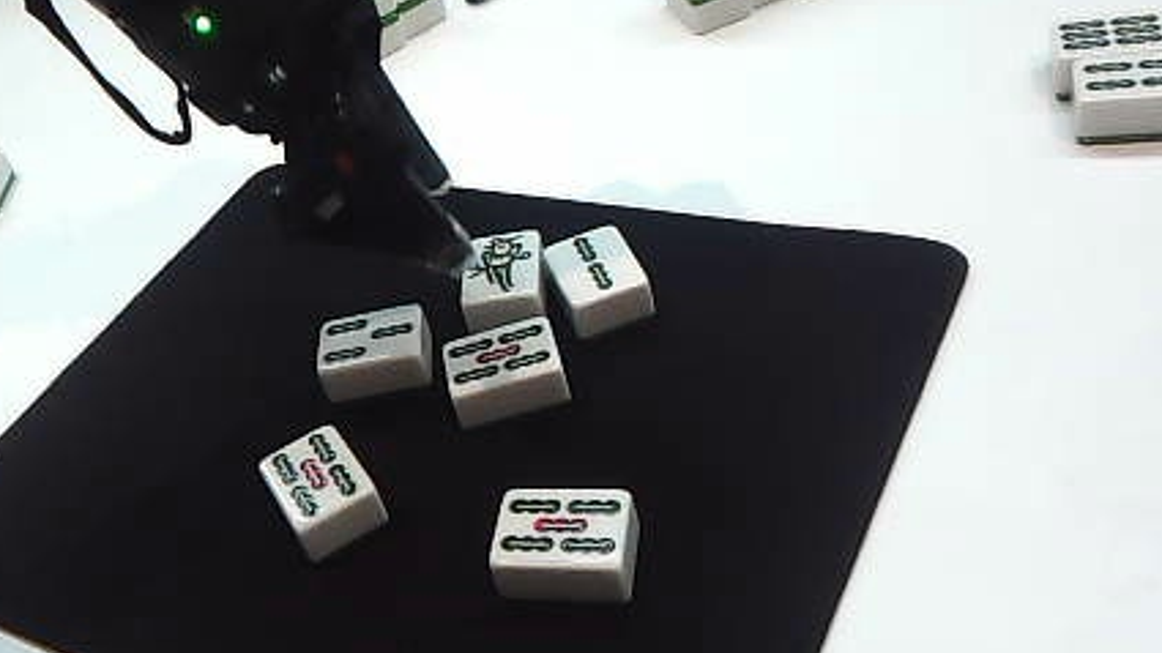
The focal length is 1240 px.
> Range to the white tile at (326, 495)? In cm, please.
44.4 cm
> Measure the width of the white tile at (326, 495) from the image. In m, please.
0.031 m
